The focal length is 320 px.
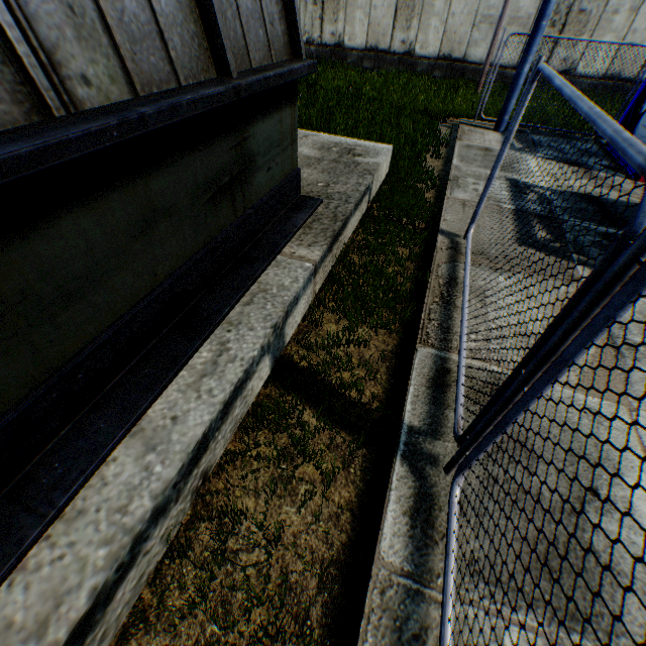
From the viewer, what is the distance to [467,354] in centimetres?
336

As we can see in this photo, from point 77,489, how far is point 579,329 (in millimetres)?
2600

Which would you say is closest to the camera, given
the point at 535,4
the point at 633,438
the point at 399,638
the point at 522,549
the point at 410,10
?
the point at 399,638

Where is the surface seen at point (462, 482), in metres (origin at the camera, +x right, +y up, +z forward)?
(0.96, -1.10, 2.23)

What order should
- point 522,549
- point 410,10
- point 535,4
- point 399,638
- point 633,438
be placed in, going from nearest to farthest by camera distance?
point 399,638
point 522,549
point 633,438
point 535,4
point 410,10

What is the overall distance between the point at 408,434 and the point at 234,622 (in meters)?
1.67

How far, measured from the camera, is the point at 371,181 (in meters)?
5.36

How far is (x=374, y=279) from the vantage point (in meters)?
4.22

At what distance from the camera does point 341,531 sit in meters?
2.33

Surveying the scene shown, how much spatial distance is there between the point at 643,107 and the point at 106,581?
13057 millimetres

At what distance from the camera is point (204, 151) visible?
2.54m

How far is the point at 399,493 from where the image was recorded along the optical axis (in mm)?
2365

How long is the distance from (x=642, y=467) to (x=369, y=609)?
8.10 feet

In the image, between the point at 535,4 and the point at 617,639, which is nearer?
the point at 617,639

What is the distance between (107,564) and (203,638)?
825 millimetres

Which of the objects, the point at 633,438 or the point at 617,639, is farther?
the point at 633,438

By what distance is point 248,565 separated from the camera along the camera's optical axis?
2031 mm

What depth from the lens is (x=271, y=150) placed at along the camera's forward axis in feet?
11.6

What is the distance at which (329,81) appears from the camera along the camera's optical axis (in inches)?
492

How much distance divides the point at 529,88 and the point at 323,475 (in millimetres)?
4573

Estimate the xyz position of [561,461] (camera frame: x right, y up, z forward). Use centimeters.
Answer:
(193, -112, 261)

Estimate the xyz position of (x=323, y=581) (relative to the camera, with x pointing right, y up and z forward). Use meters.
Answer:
(0.00, -1.59, 1.98)
